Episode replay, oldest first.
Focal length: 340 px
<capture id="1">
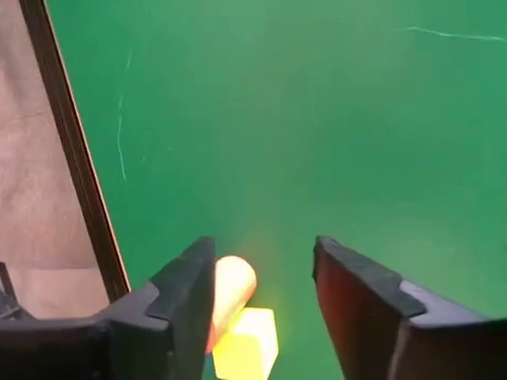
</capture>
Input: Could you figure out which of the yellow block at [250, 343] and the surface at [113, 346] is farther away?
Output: the yellow block at [250, 343]
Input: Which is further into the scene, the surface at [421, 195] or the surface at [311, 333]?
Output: the surface at [311, 333]
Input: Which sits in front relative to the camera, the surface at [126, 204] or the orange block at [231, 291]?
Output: the orange block at [231, 291]
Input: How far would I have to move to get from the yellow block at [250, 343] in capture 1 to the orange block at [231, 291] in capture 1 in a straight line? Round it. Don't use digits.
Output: three centimetres
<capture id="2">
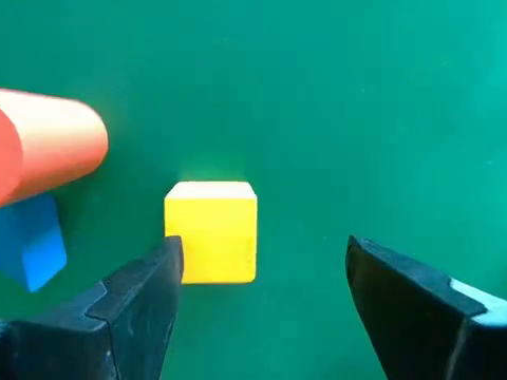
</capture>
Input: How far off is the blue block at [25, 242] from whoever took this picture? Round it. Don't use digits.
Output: eleven centimetres
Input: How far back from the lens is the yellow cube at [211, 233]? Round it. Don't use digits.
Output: eleven centimetres
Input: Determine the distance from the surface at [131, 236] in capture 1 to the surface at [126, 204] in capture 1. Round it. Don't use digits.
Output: two centimetres
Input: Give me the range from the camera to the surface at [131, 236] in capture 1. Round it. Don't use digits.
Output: twenty-four centimetres
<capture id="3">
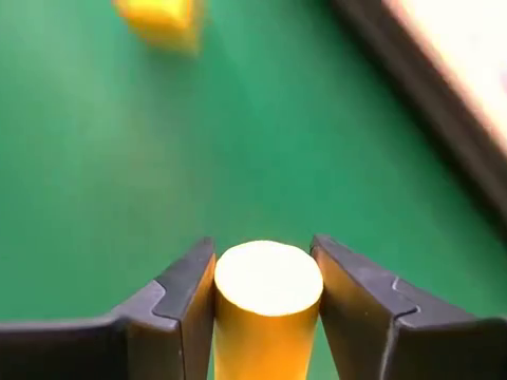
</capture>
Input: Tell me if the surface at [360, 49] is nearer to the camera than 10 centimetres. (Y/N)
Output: N
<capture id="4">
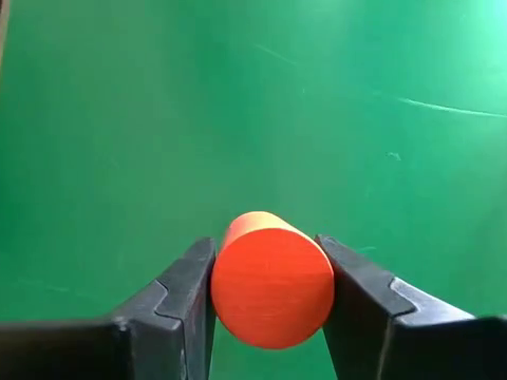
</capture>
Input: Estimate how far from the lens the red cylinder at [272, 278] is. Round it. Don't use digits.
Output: eight centimetres
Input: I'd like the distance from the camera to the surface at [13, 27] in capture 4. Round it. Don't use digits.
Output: nineteen centimetres
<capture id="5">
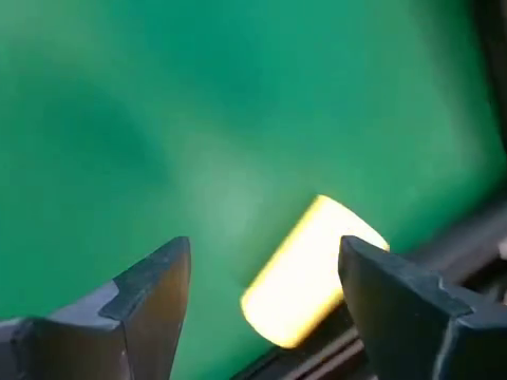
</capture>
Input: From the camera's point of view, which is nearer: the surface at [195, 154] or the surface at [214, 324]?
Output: the surface at [195, 154]
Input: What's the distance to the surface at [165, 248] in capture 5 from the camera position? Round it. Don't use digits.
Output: nine centimetres
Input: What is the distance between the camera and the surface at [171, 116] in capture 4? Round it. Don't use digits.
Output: seventeen centimetres
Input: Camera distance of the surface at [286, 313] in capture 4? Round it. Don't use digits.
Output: eight centimetres
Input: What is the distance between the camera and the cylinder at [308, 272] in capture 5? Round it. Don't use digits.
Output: seventeen centimetres
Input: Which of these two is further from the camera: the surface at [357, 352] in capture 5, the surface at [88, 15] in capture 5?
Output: the surface at [357, 352] in capture 5
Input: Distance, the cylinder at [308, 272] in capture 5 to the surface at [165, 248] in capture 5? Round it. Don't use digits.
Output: ten centimetres
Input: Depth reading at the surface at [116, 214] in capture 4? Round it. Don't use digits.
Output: sixteen centimetres
